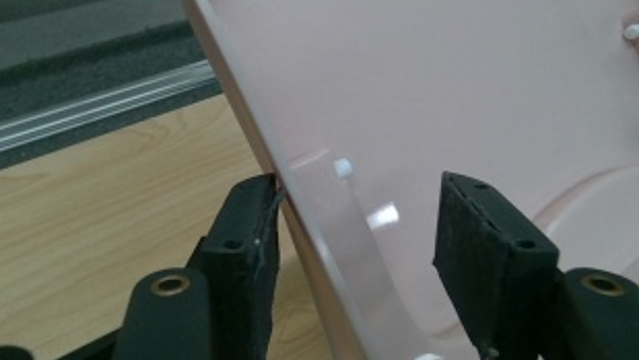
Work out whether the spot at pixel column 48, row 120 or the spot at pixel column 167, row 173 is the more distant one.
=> I'd go with the spot at pixel column 48, row 120.
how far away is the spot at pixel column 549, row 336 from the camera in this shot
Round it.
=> About 7 centimetres from the camera.
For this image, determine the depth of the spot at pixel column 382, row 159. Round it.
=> Roughly 17 centimetres from the viewpoint.
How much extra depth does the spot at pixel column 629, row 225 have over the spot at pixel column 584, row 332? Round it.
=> My estimate is 13 centimetres.
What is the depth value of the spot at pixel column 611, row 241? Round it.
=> Somewhere near 19 centimetres.
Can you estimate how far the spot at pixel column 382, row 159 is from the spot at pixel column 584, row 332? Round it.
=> My estimate is 11 centimetres.
